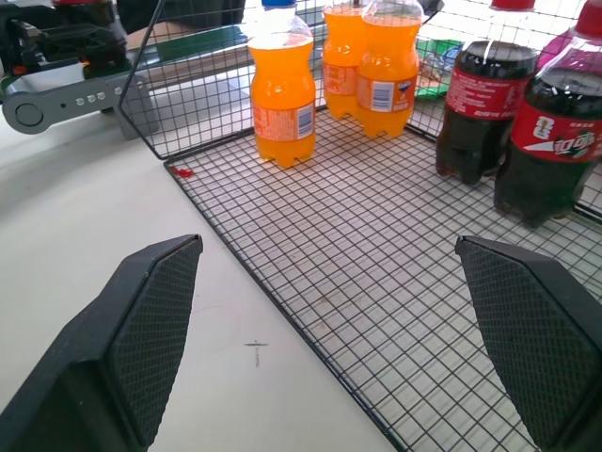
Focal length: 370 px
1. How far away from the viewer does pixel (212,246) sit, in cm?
roughly 30.2 centimetres
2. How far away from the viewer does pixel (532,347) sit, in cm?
roughly 7.0 centimetres
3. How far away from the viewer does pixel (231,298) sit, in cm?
roughly 26.1 centimetres
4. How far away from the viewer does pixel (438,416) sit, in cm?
roughly 19.6 centimetres
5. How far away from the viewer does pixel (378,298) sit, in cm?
roughly 25.5 centimetres
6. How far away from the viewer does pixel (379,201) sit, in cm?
roughly 33.4 centimetres
